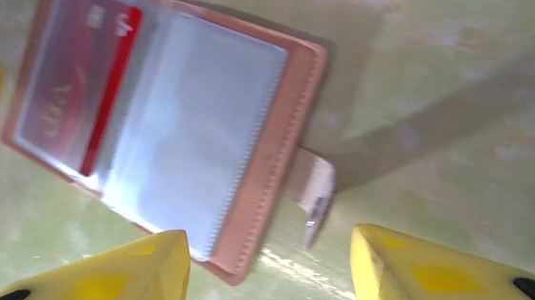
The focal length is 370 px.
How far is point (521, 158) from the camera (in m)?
0.12
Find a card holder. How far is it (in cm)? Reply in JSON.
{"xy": [192, 127], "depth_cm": 16.2}
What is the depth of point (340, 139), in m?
0.15
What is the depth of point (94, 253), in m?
0.19
